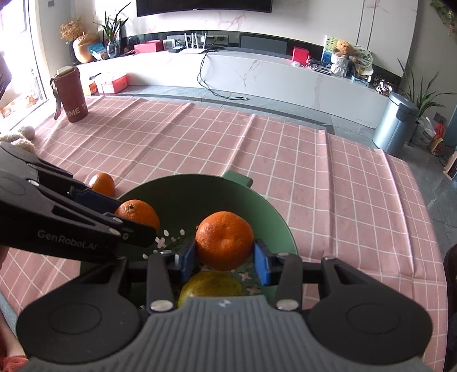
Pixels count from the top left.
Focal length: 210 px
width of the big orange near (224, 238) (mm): 38
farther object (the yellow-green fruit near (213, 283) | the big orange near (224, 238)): yellow-green fruit
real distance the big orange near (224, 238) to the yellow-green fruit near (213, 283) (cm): 6.4
